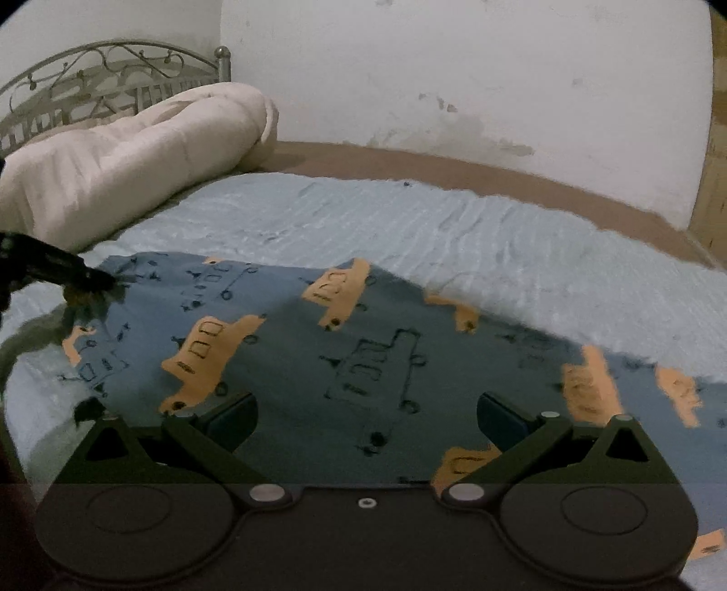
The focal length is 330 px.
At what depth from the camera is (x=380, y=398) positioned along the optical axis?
6.88 inches

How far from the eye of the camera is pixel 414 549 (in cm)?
4.0

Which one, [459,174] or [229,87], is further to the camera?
[459,174]

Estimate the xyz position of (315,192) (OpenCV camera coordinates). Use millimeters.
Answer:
(-88, -191, 525)

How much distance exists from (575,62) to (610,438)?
1402 millimetres

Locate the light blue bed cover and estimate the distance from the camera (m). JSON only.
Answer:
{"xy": [455, 227], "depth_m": 0.418}

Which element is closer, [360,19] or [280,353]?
[280,353]

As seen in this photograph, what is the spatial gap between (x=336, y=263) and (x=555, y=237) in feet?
0.957

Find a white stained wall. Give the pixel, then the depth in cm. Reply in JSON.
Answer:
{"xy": [455, 68], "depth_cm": 105.0}

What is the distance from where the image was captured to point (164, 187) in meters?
0.508

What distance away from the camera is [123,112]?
101.7 centimetres

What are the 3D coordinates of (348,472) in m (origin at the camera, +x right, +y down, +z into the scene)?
(-0.009, 0.070, 0.136)

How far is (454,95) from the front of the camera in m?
1.114

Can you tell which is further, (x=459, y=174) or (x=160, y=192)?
(x=459, y=174)

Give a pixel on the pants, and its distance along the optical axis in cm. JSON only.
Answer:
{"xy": [363, 345], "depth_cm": 21.1}

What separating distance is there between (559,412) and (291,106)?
1717 millimetres

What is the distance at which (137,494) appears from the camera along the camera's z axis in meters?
0.044

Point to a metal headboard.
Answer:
(90, 82)

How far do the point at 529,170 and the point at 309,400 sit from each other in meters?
1.313

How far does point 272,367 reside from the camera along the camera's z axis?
0.186 metres

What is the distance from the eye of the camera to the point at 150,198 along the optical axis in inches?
18.92
